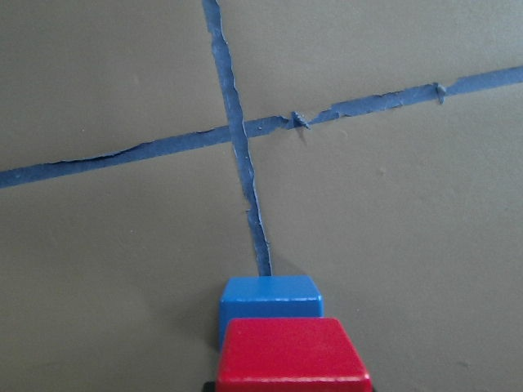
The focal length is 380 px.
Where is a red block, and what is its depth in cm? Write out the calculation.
Pixel: (270, 354)
Edges: (221, 354), (358, 354)
Span in the image = 358 - 221 = 137 px
Physical span: about 4.9 cm
Distance = focal length * physical span / span in the image = 380 * 4.9 / 137 = 13.6 cm
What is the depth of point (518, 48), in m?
0.234
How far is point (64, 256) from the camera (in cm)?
22.7
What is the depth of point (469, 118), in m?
0.232
